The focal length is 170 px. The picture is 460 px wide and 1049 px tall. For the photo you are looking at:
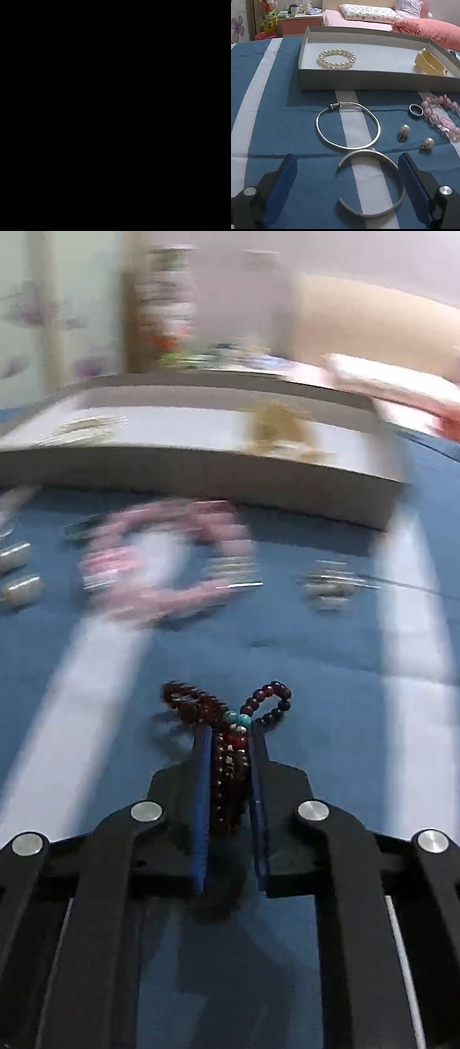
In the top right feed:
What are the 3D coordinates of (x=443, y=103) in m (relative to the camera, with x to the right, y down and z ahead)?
(0.153, -0.017, 0.241)

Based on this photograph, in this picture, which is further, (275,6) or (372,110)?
(275,6)

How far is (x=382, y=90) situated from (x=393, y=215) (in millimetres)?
175

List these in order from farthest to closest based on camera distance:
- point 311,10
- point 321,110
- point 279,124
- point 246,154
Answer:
point 311,10, point 321,110, point 279,124, point 246,154

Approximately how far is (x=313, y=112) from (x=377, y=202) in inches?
4.89

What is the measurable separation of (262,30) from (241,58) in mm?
1965

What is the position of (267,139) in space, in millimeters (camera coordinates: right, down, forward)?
(-83, 27, 170)

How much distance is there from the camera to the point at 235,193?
0.400ft

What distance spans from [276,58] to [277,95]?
0.123m

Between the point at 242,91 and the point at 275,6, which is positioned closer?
the point at 242,91

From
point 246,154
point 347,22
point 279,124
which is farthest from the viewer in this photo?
point 347,22

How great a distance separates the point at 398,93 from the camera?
0.251 m

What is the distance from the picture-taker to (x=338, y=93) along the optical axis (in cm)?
23.7

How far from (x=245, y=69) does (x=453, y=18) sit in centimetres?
312.6

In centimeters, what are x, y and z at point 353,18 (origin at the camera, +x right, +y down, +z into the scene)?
(7.6, -99.4, 160.3)

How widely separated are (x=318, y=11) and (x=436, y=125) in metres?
1.995

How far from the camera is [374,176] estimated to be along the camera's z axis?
152 millimetres

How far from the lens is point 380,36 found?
384 millimetres

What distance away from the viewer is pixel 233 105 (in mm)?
201

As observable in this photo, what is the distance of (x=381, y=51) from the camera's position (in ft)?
1.182

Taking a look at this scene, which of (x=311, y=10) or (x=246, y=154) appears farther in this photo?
(x=311, y=10)

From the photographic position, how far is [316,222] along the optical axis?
0.118 meters

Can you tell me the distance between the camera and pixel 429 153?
176mm
